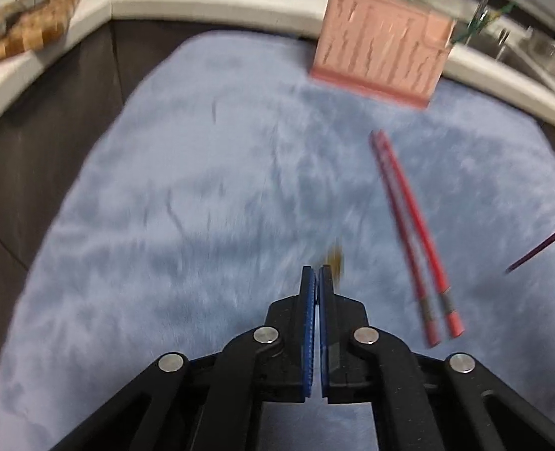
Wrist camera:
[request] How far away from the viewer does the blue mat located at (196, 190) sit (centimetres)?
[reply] Roughly 25.7 cm
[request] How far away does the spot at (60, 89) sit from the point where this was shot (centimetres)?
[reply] Roughly 39.4 cm
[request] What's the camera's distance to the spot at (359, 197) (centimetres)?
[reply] Roughly 27.6 cm
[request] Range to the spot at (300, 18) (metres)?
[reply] Roughly 0.436 m
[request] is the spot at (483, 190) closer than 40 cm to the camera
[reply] Yes
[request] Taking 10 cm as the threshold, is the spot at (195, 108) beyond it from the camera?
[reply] Yes
